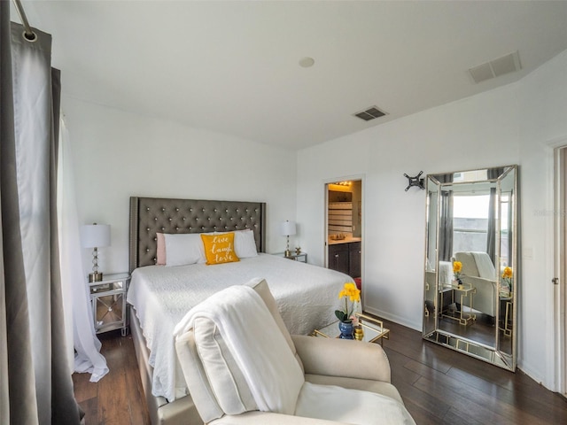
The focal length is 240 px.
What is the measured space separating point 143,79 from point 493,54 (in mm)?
3012

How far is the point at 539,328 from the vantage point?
2078mm

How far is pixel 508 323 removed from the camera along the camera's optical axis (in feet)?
7.52

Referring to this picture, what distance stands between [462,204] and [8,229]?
3.38 metres

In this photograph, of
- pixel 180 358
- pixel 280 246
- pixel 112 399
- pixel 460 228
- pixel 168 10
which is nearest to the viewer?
pixel 180 358

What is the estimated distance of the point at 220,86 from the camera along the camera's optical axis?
240cm

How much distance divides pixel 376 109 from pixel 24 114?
3.05 metres

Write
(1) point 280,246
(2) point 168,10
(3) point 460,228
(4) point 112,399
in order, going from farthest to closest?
(1) point 280,246 > (3) point 460,228 > (4) point 112,399 > (2) point 168,10

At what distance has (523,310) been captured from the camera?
2.23 meters

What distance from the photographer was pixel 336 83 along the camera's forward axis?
2.37 metres

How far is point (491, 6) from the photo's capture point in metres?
1.49

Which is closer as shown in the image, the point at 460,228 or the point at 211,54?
the point at 211,54

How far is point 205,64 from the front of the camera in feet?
6.75

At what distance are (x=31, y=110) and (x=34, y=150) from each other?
8.0 inches

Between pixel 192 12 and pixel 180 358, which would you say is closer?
pixel 180 358

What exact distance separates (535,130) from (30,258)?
367 cm

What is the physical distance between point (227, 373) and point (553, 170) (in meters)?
2.80

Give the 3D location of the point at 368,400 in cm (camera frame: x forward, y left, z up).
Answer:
(116, -40, -90)

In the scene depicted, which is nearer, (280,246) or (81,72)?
(81,72)

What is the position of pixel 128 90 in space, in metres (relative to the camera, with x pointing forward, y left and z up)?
(2.54, 1.61, 1.27)

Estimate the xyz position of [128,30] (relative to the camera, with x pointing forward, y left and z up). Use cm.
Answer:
(170, 109, 127)

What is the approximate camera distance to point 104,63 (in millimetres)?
2074

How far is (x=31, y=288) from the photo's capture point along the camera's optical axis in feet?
3.84
